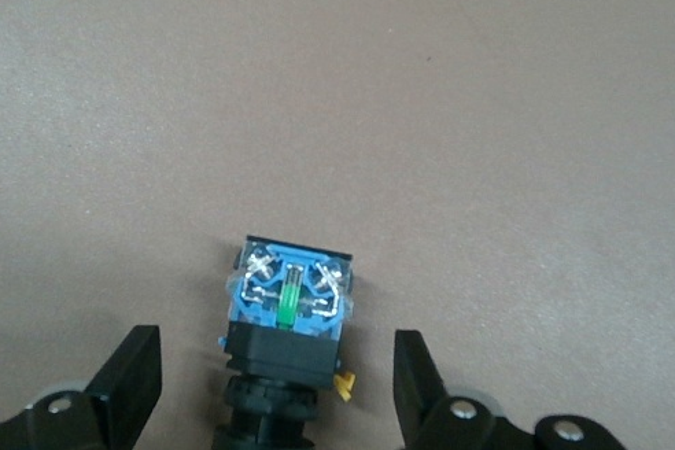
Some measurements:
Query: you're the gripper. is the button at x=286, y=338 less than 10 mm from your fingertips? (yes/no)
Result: no
